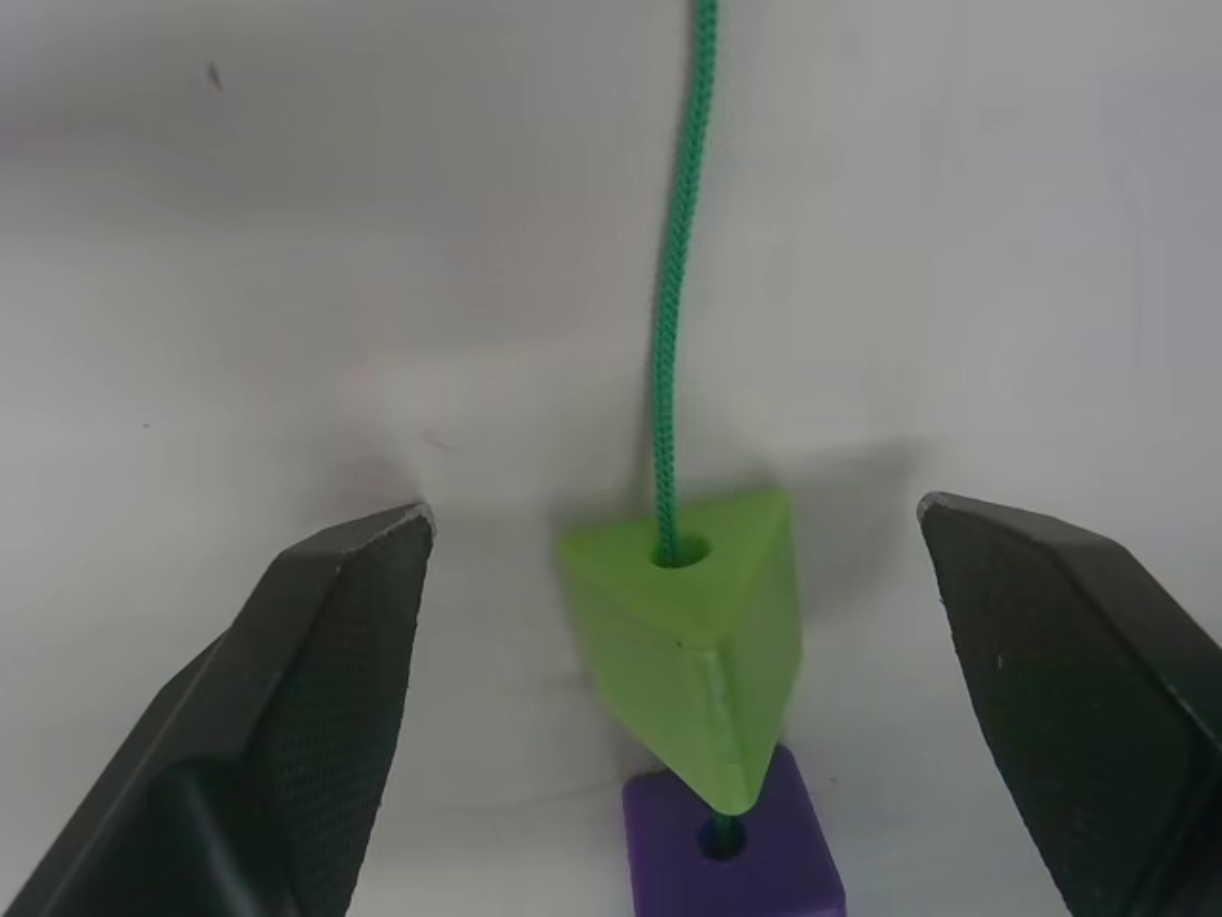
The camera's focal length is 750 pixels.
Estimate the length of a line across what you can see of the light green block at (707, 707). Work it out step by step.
Physical size ≈ 3.0 cm
Edge pixels: (681, 567), (728, 813)
Size in pixels = √((728 − 681)² + (813 − 567)²) = 250 px
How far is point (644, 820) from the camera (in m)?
0.12
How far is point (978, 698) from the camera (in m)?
0.09
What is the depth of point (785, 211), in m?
0.09
